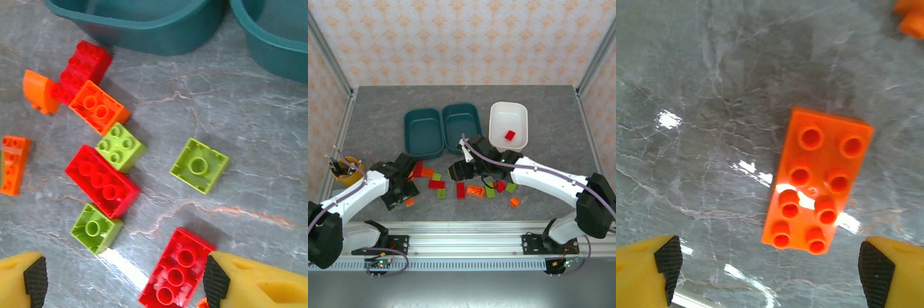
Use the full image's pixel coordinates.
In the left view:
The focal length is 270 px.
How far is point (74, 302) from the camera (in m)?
0.248
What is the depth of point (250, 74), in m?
0.214
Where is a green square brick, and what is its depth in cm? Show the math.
Location: (96, 227)
Endpoints: (77, 219), (113, 240)
Size in pixels = sqrt((113 - 77)**2 + (240 - 219)**2) = 42 px
Real size ~ 3.6 cm
Depth = focal length * real size / size in pixels = 270 * 3.6 / 42 = 23.1 cm
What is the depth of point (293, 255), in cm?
18.5
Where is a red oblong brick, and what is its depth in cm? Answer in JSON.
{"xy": [176, 275], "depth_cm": 19.7}
